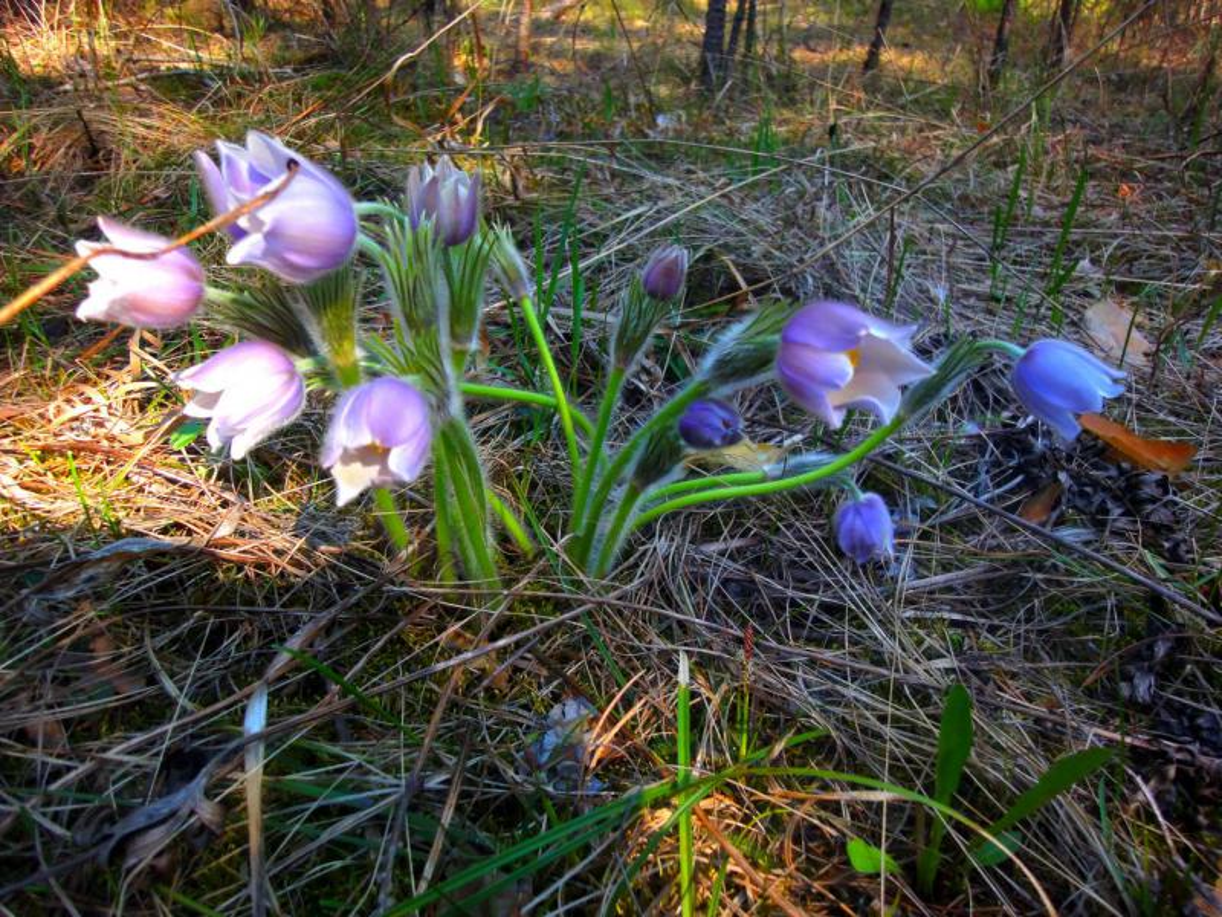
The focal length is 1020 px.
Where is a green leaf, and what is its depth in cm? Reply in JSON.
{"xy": [947, 775], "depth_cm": 29.9}
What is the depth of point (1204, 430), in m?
0.466
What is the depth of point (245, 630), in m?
0.347
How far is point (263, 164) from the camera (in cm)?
29.0
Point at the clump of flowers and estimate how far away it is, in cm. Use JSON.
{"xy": [445, 330], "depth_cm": 30.4}
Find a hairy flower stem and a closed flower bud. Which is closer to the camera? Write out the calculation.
Hairy flower stem: at (773, 485), depth: about 33.3 cm
Closed flower bud: at (284, 219), depth: about 26.9 cm
Comparison: 26.9 < 33.3
Closer to the camera: closed flower bud
